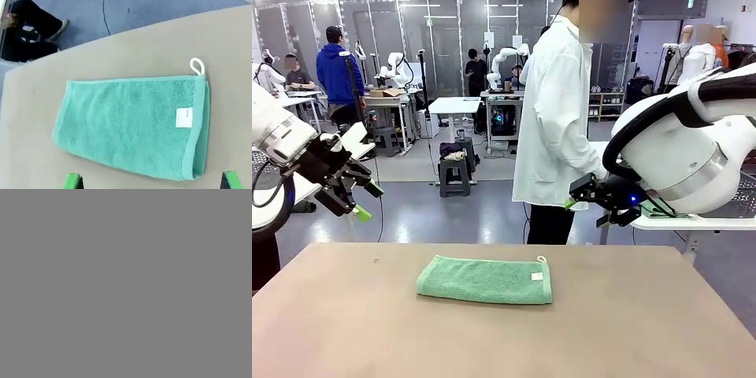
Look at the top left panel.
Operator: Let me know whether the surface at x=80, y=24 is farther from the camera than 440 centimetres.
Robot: No
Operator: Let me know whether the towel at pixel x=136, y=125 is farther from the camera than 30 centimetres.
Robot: Yes
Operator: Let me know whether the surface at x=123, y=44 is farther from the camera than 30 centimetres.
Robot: Yes
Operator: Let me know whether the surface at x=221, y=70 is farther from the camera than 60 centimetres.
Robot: No
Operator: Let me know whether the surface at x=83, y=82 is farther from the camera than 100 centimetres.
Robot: No
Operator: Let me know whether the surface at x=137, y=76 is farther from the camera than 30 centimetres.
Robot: Yes
